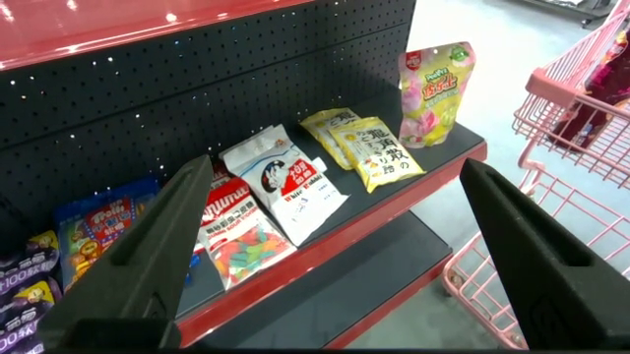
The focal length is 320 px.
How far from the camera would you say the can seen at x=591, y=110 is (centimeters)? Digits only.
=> 50.1
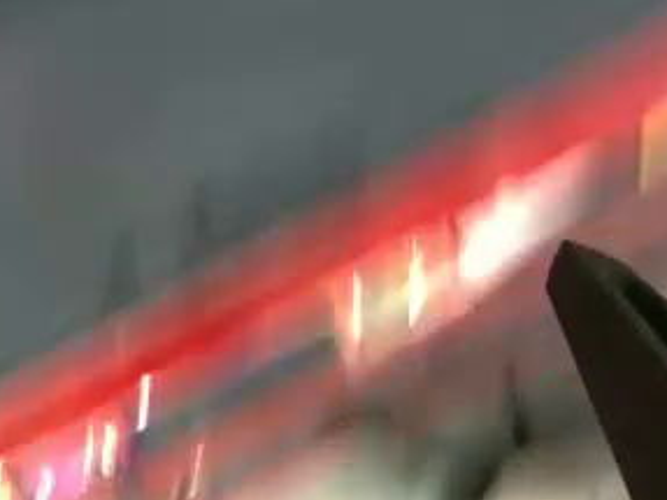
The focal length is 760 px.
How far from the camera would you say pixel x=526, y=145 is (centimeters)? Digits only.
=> 28.7
